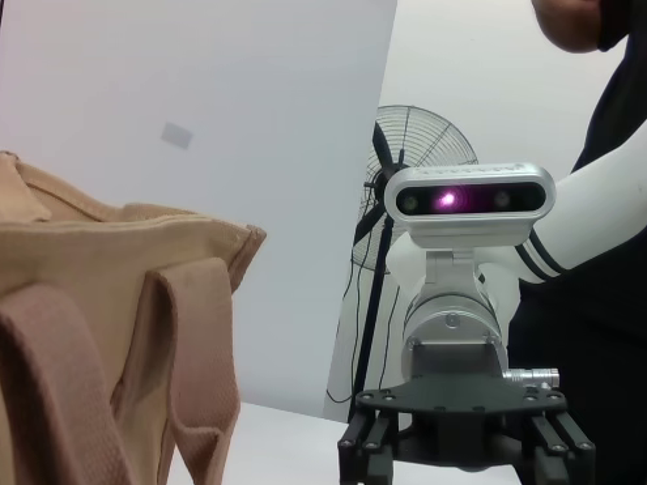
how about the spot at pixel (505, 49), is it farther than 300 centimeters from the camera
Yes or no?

No.

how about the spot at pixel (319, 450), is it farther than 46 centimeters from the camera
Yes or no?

Yes.

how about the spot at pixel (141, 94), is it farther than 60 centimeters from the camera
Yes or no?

Yes.

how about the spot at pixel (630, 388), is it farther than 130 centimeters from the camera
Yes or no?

No.

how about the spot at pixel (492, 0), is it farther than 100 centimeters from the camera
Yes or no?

Yes.

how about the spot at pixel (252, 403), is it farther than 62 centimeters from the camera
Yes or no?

Yes.

